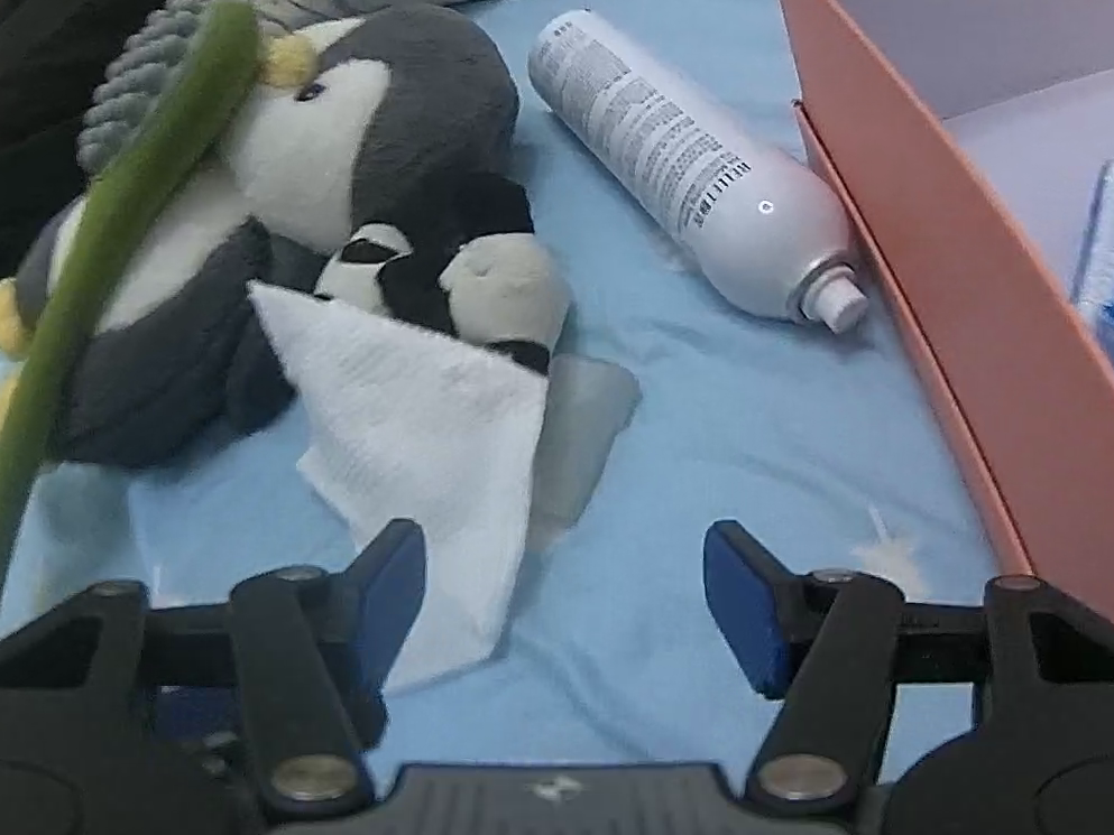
To slide the orange box located at (995,275) toward the centre of the photo, which side of it should you push on, left or right? -> right
To slide the orange box located at (995,275) toward the centre of the photo, which side of it should you push on, left or right? -> right
